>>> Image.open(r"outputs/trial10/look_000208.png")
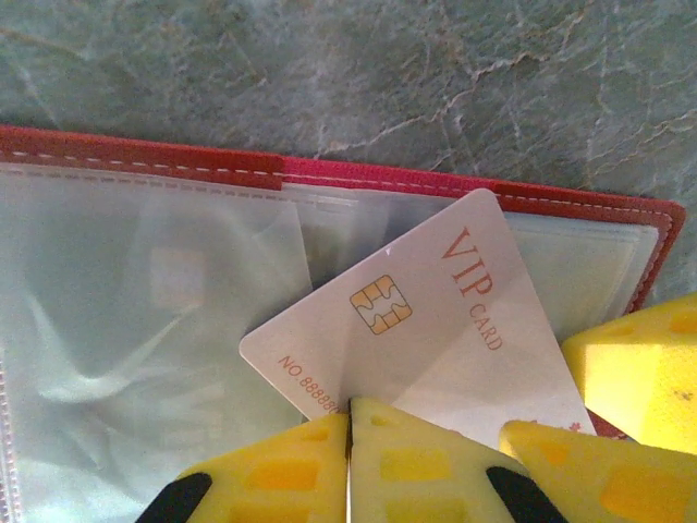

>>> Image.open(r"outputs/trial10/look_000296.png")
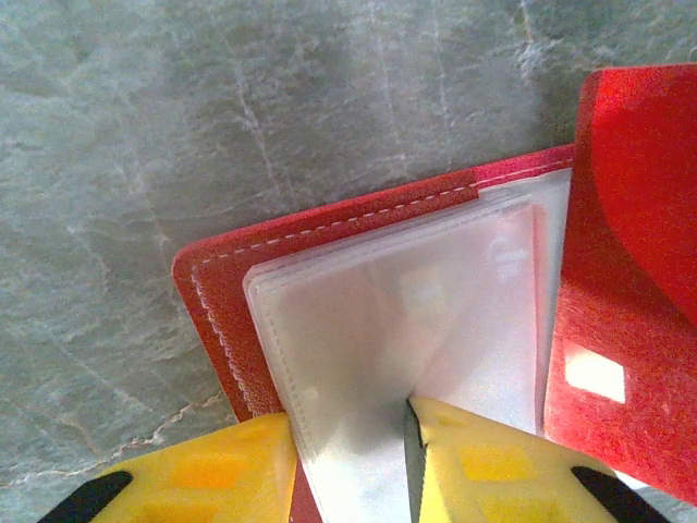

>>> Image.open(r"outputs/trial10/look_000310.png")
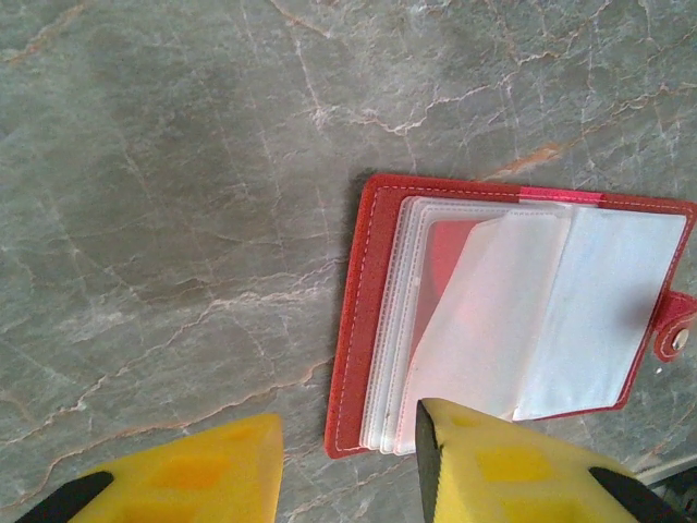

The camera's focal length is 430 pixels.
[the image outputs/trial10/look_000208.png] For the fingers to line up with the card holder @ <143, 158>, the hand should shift 1.3 inches left.
